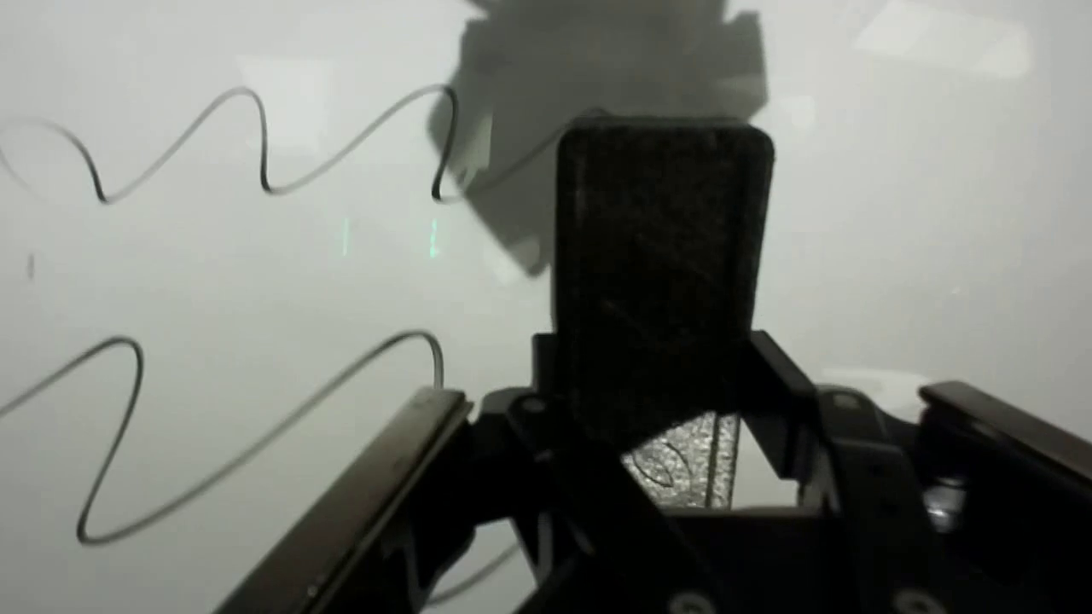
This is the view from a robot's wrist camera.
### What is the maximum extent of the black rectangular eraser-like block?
Taking its longest dimension, the black rectangular eraser-like block measures about 7.6 cm.

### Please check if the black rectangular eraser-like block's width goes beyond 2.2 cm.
Yes.

